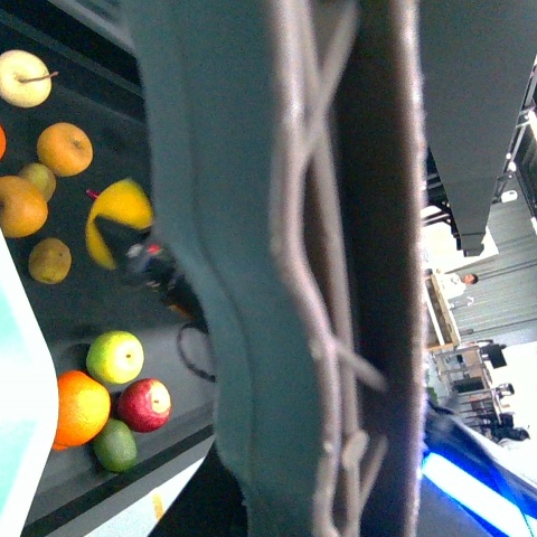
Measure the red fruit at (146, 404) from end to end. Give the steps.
Actual size ≈ 7.7 cm
Endpoints: (127, 424), (165, 386)
Apparent size = √((165 - 127)² + (424 - 386)²) = 54 px
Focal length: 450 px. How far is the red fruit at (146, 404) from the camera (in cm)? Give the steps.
Depth = focal length × actual size / apparent size = 450 × 7.7 / 54 = 64.2 cm
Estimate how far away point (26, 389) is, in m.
0.219
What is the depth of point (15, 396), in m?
0.221
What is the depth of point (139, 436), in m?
0.700
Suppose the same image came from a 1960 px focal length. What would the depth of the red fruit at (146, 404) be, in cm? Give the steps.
Depth = focal length × actual size / apparent size = 1960 × 7.7 / 54 = 279.5 cm
